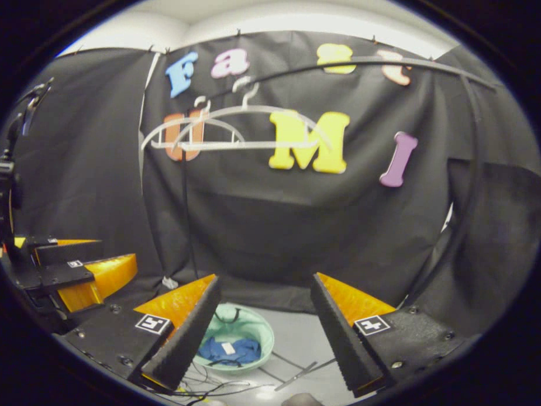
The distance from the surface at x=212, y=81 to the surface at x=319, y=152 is 28.4 inches.
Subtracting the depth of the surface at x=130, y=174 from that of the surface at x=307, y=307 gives 5.9 inches.
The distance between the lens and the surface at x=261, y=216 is 36.2 inches.
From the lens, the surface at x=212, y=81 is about 30.5 inches away.
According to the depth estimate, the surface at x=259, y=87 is 29.5 inches from the camera.
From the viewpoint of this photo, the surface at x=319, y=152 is 30.6 inches away.
